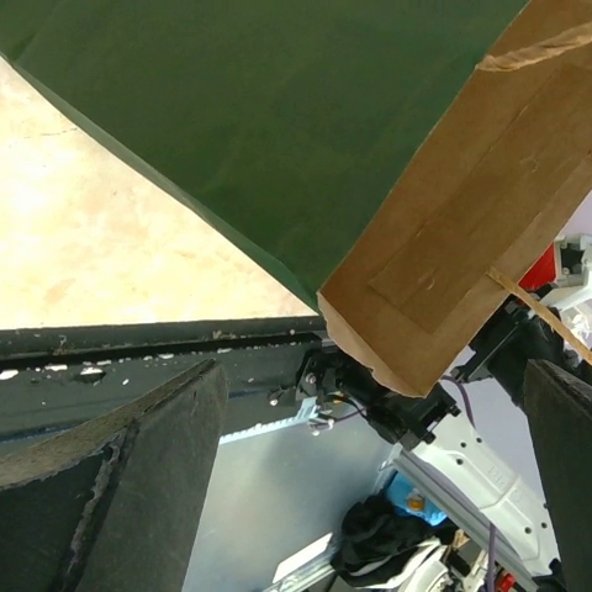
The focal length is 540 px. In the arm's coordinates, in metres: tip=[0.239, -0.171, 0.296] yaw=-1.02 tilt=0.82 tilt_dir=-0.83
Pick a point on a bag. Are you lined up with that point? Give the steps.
Bag: pixel (336, 136)
Where the gripper would land if lowered vertically: (9, 97)
Gap right in the image ≈ 0.023 m
Gap up in the image ≈ 0.047 m (as if seen from straight overhead; perspective puts the point's pixel below the landing spot)
Image right, in the arm's axes = (cos(yaw), sin(yaw)) = (cos(-1.02), sin(-1.02)) = (0.523, -0.852)
Image up, in the arm's axes = (-sin(yaw), cos(yaw)) = (0.852, 0.523)
Move = gap right * image right + gap up * image up = 0.023 * (0.523, -0.852) + 0.047 * (0.852, 0.523) = (0.052, 0.005) m
New position = tip + move = (0.239, -0.171) + (0.052, 0.005) = (0.291, -0.166) m
Length of the move = sqrt(0.052^2 + 0.005^2) = 0.052 m
Lined up (within 0.02 m)? 0.052 >= 0.02, so no
